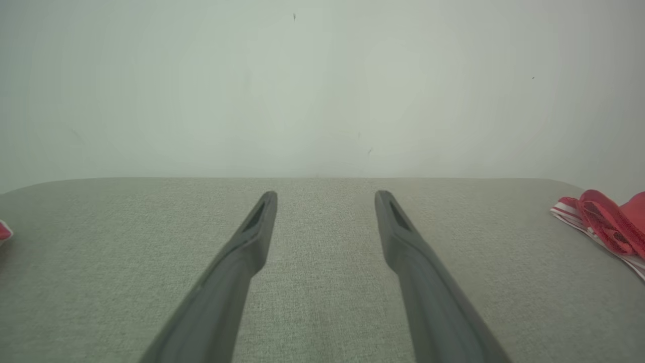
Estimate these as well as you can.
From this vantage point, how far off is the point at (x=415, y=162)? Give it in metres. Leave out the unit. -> 0.614
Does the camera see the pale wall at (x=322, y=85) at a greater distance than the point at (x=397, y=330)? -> Yes.
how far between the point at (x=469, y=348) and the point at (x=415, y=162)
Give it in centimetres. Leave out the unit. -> 60.6
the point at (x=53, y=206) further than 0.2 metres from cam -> Yes.
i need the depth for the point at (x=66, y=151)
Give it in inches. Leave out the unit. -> 17.7
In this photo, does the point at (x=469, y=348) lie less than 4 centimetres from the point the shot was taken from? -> No.
